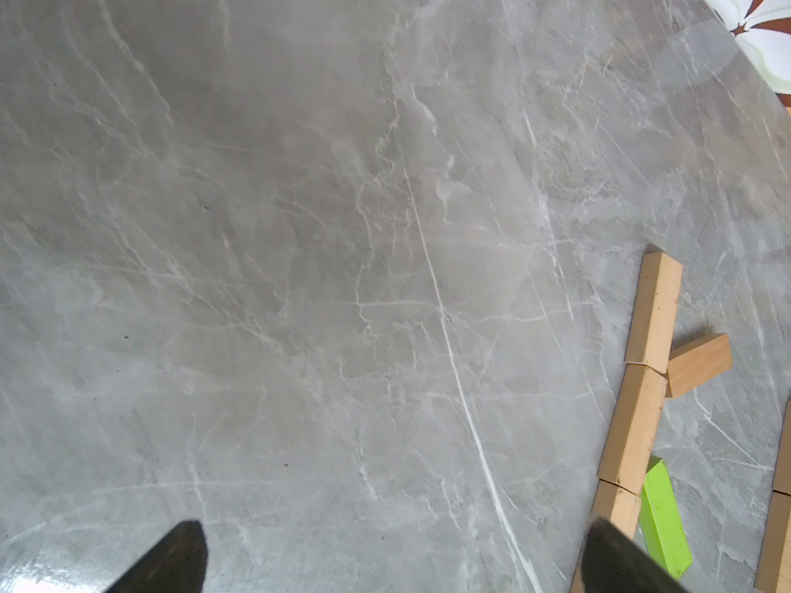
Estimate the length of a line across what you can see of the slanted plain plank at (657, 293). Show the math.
Physical size ≈ 7.5 cm
Endpoints: (645, 364), (665, 253)
Size in pixels = √((665 − 645)² + (364 − 253)²) = 113 px
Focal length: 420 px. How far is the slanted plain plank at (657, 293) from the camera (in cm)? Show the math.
Distance = focal length × physical size ÷ size in pixels = 420 × 7.5 ÷ 113 = 27.9 cm
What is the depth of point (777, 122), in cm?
39.2
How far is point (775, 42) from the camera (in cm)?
39.6
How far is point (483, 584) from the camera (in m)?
0.235
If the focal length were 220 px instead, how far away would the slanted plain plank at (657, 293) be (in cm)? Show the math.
Distance = focal length × physical size ÷ size in pixels = 220 × 7.5 ÷ 113 = 14.6 cm
